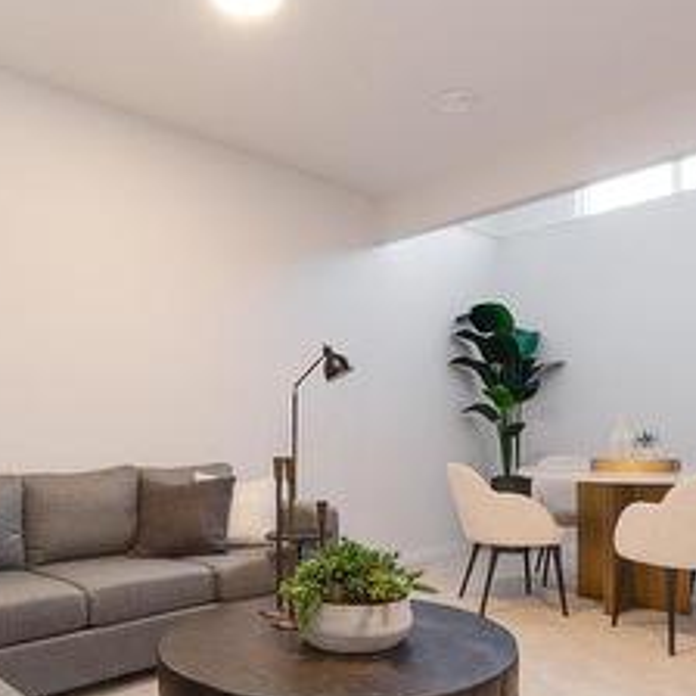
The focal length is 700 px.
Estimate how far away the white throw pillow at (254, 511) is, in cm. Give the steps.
Edges: (251, 479), (251, 544)
True size ≈ 33.7 cm
Size in the image = 544 - 479 = 65 px
Distance from the camera = focal length · true size / size in the image = 700 · 33.7 / 65 = 362.9 cm
